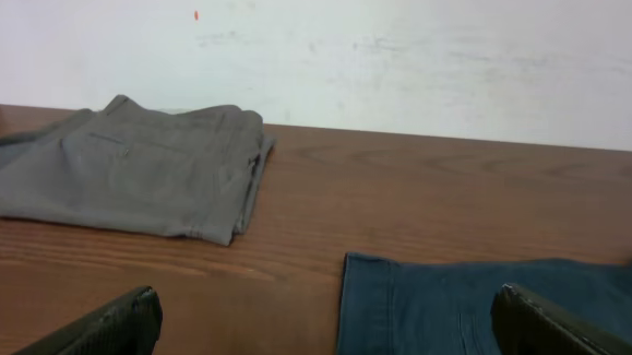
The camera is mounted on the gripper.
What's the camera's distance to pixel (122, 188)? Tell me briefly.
Maybe 15.4 inches.

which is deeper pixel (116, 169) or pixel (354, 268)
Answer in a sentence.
Pixel (116, 169), it's more distant.

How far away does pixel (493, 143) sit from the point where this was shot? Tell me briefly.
Looks like 23.8 inches.

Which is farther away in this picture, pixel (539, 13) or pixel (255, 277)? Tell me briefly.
Probably pixel (539, 13).

